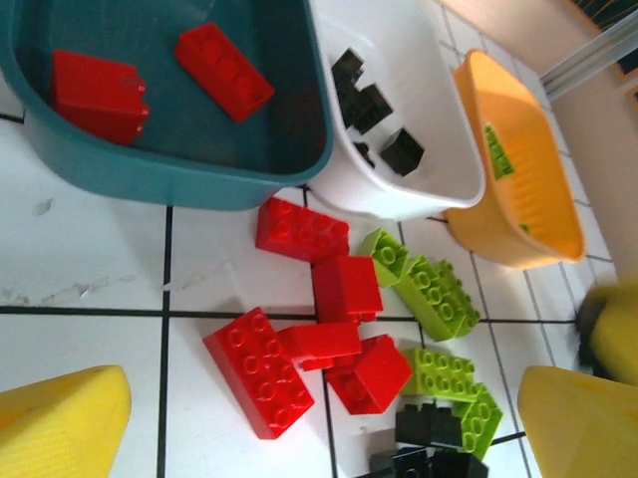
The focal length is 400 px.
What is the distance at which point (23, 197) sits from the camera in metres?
0.192

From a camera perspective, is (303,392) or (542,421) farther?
(303,392)

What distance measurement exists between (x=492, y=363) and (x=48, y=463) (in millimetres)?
362

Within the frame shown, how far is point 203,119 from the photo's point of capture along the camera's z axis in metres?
0.268

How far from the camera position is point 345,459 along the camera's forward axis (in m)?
0.239

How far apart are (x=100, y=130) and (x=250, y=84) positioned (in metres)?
0.110

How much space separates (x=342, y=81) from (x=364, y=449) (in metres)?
0.279

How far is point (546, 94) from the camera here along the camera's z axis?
80.4cm

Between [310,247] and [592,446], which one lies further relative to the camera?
[310,247]

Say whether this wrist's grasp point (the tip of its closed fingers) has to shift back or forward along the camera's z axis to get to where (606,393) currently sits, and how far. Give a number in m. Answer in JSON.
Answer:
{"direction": "back", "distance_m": 0.018}

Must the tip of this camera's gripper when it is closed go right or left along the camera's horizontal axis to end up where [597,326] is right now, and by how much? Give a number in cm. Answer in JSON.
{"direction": "right", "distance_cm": 10.7}

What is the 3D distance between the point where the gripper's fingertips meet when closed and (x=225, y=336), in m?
0.121

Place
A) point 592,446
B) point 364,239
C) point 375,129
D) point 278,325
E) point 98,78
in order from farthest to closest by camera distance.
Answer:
point 375,129, point 364,239, point 278,325, point 98,78, point 592,446

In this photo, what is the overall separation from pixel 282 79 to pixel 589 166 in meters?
0.706

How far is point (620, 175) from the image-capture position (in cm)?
69.8

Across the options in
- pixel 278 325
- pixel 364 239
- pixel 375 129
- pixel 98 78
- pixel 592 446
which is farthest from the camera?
pixel 375 129

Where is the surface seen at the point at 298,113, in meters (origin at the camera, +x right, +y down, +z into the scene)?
(-0.013, -0.087, 0.266)

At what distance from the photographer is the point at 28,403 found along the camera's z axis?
0.233 feet

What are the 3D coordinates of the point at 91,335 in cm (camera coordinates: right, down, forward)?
(-10.8, 4.5, 18.8)

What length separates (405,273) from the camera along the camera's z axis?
29.9cm

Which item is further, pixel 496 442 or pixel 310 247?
pixel 496 442

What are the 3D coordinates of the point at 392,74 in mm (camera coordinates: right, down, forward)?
(81, -180, 422)

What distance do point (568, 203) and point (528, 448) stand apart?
0.262 metres

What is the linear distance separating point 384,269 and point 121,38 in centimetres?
23.5

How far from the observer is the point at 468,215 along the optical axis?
0.367m

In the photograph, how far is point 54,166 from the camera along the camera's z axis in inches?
7.58

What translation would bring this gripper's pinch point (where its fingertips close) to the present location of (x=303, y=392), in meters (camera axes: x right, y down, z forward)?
(-0.009, 0.049, 0.121)
